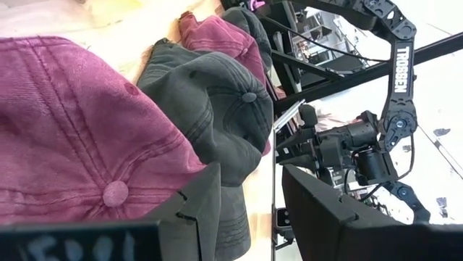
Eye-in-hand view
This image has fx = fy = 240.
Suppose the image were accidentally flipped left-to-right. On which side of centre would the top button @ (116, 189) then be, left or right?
right
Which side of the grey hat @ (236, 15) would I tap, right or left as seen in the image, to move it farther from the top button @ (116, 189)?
left
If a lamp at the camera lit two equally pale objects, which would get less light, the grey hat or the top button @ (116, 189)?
the grey hat
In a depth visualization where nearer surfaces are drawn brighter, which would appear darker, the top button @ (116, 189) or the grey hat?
the grey hat
